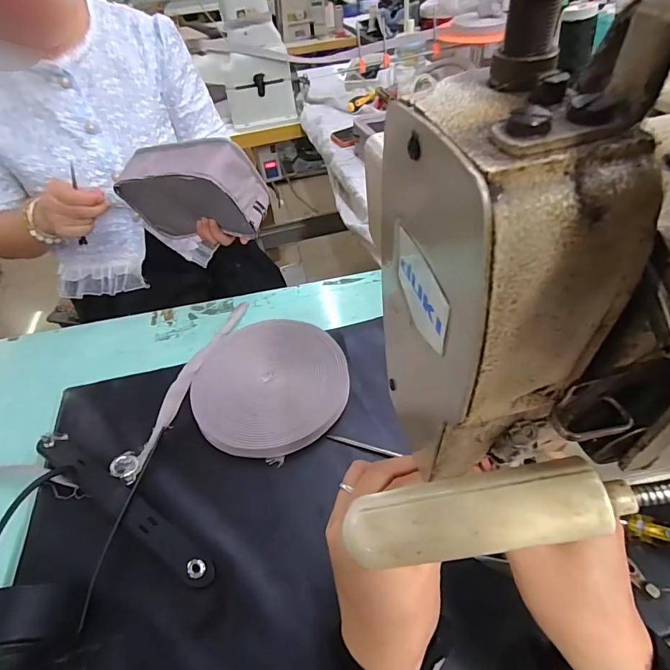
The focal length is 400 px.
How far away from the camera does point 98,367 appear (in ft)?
1.884

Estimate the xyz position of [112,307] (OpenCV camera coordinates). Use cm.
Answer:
(-37.2, -4.7, 67.4)

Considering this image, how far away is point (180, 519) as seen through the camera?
0.404 m

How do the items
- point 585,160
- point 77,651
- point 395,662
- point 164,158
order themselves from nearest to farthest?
point 585,160 < point 395,662 < point 77,651 < point 164,158

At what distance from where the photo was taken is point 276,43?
1032 mm

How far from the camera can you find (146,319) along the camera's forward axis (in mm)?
634

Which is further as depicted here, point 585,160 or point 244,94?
point 244,94

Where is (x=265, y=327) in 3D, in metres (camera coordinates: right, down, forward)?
(-0.092, -0.010, 0.537)

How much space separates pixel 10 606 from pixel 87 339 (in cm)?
38.5

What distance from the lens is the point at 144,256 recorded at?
0.729 m

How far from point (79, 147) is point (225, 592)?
2.208 ft

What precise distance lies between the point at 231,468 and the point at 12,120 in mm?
613

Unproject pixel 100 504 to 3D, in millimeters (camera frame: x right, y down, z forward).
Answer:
(-246, 178, 425)

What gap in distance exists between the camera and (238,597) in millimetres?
361

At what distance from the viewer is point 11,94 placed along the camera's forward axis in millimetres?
588

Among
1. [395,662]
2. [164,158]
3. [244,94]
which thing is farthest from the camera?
[244,94]

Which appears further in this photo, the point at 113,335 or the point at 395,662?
the point at 113,335

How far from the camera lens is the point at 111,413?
498mm

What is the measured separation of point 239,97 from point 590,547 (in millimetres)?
1226

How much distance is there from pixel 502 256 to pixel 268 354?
1.458 ft

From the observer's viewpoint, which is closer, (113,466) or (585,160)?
(585,160)

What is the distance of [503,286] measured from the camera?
9.3 cm

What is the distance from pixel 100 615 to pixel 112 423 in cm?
20.3
